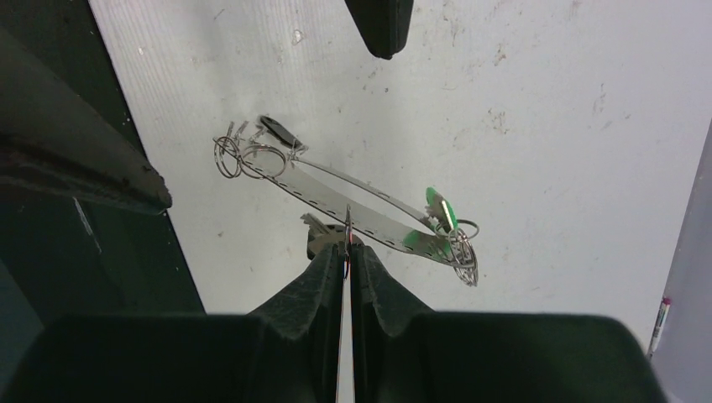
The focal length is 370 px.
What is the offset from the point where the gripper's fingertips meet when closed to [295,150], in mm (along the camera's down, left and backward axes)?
(-66, 52, -197)

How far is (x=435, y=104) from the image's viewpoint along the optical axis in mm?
371

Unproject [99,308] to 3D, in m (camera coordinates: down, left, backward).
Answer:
(0.102, 0.240, -0.341)

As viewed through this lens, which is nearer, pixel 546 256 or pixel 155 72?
pixel 155 72

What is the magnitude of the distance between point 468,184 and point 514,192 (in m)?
0.070

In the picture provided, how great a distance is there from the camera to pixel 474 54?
1.196 ft

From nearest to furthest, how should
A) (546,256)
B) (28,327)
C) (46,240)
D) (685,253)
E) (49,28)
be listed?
(49,28) → (46,240) → (28,327) → (546,256) → (685,253)

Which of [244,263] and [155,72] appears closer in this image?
[155,72]

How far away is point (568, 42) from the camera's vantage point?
15.41 inches

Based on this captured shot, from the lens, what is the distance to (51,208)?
0.300 metres

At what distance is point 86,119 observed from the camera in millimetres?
79

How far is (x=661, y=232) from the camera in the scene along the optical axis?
0.567 meters

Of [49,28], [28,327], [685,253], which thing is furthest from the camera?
[685,253]

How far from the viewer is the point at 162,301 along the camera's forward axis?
35.9cm

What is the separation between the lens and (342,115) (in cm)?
34.7

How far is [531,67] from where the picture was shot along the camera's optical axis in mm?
389

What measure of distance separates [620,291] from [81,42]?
2.510 ft

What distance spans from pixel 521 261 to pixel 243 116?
402 mm

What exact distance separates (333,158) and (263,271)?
140mm

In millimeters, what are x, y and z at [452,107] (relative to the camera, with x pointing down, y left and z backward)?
(-97, -103, -379)

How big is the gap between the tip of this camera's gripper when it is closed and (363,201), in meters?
0.239

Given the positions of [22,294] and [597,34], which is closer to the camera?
[22,294]

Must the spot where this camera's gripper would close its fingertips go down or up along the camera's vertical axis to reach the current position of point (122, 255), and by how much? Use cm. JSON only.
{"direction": "down", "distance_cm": 3.2}

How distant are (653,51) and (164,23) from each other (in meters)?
0.529

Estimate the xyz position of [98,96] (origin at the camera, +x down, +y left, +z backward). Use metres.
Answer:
(-0.082, 0.201, -0.284)

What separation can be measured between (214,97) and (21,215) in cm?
18.4

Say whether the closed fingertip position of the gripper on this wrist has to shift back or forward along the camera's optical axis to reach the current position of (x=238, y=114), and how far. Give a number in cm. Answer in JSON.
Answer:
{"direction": "forward", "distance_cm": 17.0}
